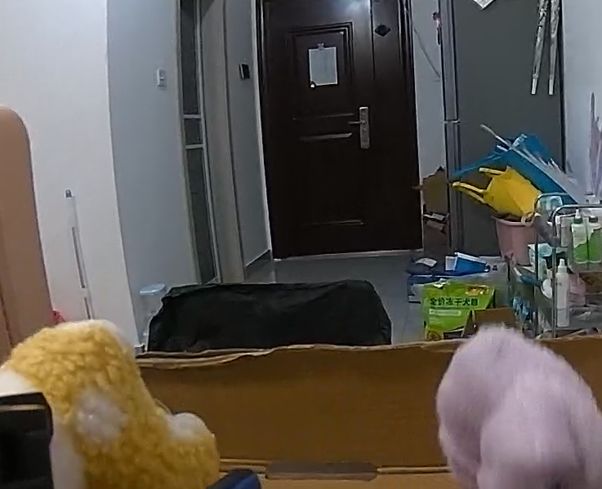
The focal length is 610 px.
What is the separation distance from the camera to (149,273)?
2.91 meters

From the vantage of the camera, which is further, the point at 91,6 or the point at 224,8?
the point at 224,8

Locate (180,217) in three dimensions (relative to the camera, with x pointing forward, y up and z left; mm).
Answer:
(3330, 158, 672)

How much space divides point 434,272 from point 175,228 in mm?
1397

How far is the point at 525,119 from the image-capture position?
2650mm

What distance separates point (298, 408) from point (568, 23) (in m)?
2.61

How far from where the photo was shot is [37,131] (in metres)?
2.63

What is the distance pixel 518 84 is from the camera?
103.52 inches

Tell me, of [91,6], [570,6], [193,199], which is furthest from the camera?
[193,199]

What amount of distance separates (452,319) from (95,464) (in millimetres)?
2210

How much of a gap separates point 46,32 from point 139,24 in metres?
0.48

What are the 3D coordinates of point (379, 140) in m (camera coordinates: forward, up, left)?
(4.557, 0.789, -0.571)

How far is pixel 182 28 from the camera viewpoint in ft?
11.48

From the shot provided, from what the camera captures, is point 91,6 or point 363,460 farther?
point 91,6

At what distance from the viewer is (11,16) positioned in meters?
2.58

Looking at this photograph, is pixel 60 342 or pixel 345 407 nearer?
pixel 60 342

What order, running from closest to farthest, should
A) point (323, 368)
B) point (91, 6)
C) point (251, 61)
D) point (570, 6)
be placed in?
1. point (323, 368)
2. point (570, 6)
3. point (91, 6)
4. point (251, 61)

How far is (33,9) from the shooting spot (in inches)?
100.26

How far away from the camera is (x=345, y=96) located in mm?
4552

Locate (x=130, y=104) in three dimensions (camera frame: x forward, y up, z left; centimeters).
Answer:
(275.2, 66.4, 82.1)

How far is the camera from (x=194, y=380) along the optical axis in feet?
1.00

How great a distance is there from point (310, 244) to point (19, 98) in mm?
2714

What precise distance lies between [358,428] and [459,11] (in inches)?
106.92
